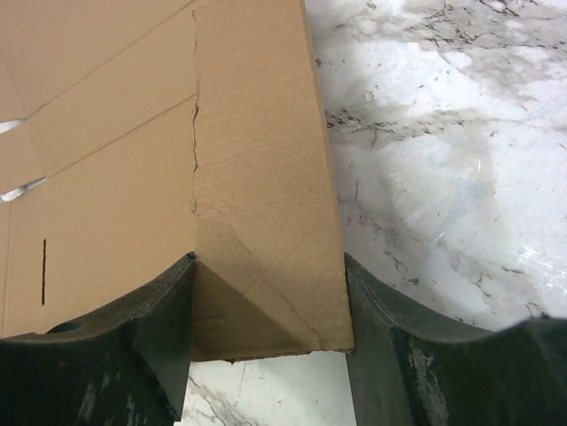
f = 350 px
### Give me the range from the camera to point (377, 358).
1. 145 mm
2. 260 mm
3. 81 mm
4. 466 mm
3.

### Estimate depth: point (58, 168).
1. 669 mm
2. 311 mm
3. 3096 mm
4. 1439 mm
2.

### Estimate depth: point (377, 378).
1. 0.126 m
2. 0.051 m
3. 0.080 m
3.

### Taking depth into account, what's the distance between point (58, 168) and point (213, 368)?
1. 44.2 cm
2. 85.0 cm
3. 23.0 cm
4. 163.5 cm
3.

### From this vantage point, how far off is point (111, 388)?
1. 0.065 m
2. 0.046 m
1.

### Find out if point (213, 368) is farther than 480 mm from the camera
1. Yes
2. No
2.

